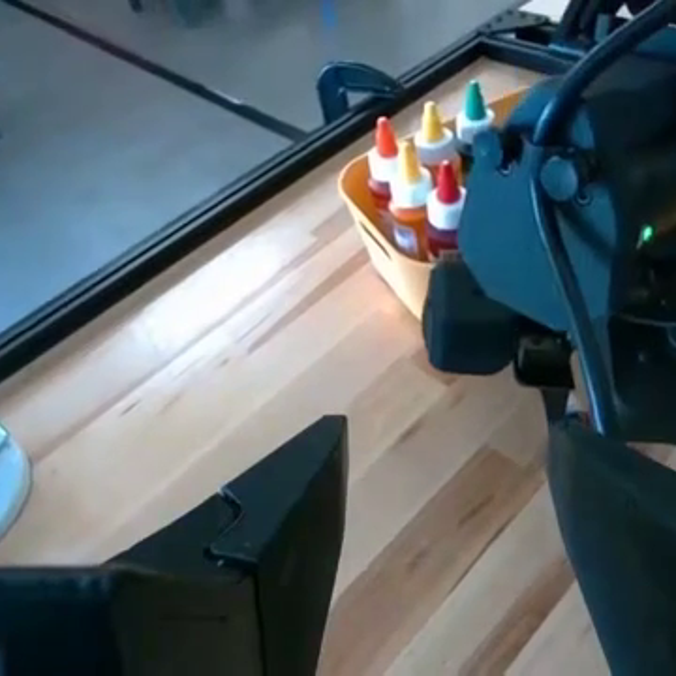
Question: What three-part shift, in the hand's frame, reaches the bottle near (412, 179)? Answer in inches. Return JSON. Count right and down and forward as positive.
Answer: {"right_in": -0.2, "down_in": -0.8, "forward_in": 12.1}

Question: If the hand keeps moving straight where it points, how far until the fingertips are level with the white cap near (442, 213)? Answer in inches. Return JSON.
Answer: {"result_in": 11.2}

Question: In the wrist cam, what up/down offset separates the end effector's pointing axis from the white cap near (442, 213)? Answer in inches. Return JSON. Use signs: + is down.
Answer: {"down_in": -0.1}

